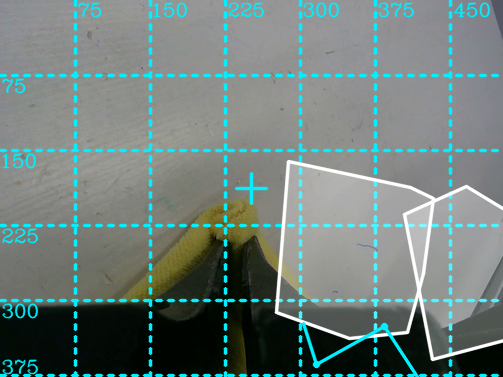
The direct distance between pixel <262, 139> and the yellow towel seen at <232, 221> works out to 58 mm.
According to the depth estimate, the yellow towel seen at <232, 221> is 144 mm from the camera.
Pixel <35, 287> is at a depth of 112 mm.
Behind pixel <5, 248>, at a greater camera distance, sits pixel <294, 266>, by 71 mm.
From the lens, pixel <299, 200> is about 188 mm away.
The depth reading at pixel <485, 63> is 398 mm.
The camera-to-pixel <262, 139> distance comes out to 179 mm.
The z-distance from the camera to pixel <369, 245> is 221 mm.
